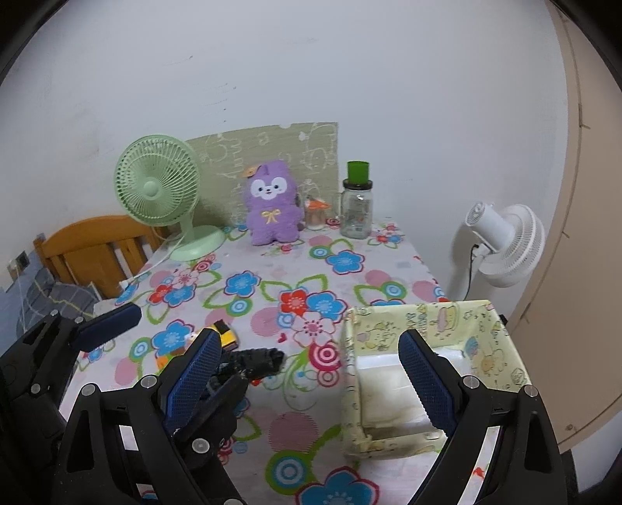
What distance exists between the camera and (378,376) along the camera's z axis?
26.9cm

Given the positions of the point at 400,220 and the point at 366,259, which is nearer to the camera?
the point at 366,259

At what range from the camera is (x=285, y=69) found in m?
0.47

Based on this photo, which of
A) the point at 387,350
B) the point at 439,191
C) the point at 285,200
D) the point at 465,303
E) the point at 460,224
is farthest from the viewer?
the point at 460,224

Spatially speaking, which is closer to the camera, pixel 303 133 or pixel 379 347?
pixel 379 347

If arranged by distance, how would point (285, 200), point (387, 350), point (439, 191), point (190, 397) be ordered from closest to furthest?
point (190, 397) → point (387, 350) → point (285, 200) → point (439, 191)

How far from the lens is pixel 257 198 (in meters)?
0.57

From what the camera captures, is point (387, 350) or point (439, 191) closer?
point (387, 350)

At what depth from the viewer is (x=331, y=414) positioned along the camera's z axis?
0.25m

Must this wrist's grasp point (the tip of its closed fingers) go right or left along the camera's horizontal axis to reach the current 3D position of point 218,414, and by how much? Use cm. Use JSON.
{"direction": "left", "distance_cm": 4.2}

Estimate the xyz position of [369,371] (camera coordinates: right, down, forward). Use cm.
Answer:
(7.7, 13.6, 28.1)

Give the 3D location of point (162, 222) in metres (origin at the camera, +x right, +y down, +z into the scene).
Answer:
(-0.340, -0.101, 0.475)

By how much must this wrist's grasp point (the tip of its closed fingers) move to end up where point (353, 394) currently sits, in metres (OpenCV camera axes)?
(0.036, 0.071, 0.049)

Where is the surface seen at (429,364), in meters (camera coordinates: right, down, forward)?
(0.048, 0.039, 0.080)

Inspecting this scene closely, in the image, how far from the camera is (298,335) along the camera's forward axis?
0.36 meters

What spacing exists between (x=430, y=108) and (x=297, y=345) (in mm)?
709

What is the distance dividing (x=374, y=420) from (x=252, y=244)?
50.2cm

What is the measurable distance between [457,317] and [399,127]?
0.56 m

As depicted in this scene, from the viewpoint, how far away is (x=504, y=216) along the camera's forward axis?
582 mm

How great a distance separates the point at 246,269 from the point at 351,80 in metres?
0.56

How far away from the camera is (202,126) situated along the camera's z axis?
539 millimetres

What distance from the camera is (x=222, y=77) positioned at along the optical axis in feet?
1.51

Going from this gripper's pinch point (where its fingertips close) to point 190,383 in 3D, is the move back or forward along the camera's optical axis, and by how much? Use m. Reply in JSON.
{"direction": "back", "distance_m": 0.054}

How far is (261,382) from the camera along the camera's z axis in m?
0.29

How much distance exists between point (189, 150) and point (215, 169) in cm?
21.0

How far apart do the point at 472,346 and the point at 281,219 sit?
1.574 feet

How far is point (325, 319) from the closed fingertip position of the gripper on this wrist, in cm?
25.9
